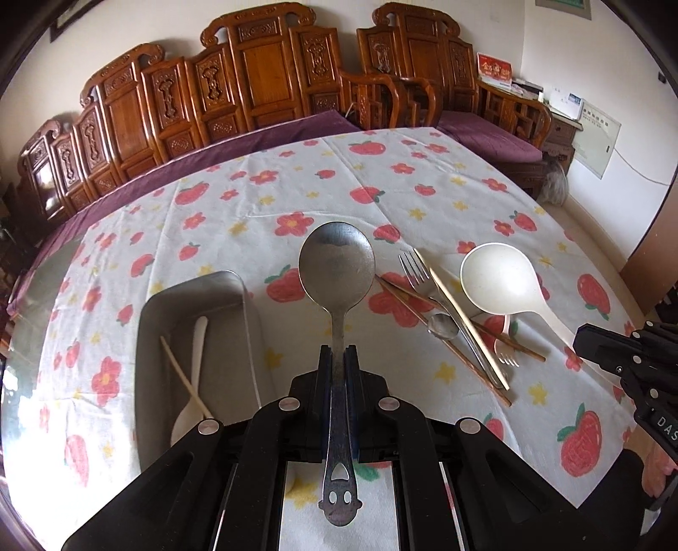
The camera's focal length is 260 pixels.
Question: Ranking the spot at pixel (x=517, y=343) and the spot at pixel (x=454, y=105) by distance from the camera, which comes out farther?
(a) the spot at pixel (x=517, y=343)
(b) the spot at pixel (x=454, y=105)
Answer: (b) the spot at pixel (x=454, y=105)

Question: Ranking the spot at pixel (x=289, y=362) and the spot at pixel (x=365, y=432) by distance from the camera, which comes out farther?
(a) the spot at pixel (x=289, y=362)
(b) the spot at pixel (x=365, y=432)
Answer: (a) the spot at pixel (x=289, y=362)

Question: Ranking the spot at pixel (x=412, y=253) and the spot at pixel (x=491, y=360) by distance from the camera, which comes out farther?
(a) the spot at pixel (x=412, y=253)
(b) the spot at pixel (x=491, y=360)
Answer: (a) the spot at pixel (x=412, y=253)

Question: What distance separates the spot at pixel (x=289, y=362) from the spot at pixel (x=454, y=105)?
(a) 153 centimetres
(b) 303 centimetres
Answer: (a) 153 centimetres

